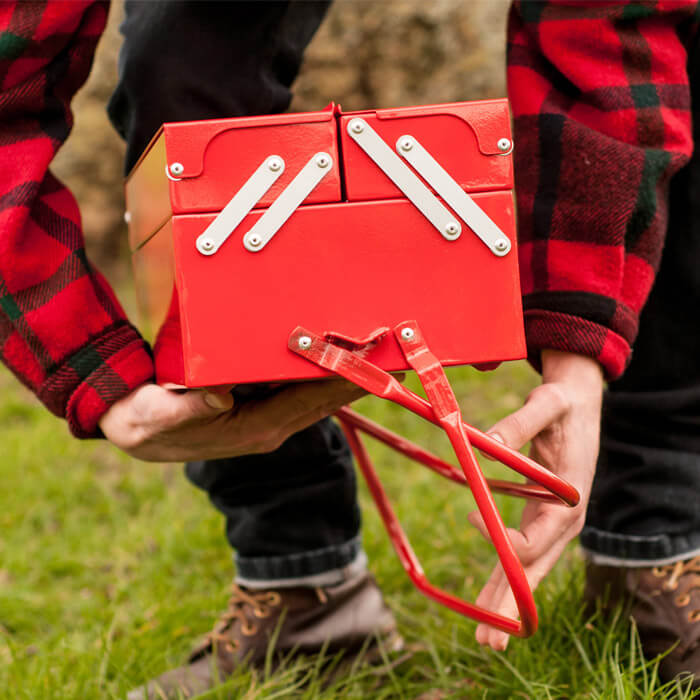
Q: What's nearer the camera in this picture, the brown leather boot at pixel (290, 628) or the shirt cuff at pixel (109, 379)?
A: shirt cuff
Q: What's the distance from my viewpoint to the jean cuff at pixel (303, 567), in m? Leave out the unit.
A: 1.177
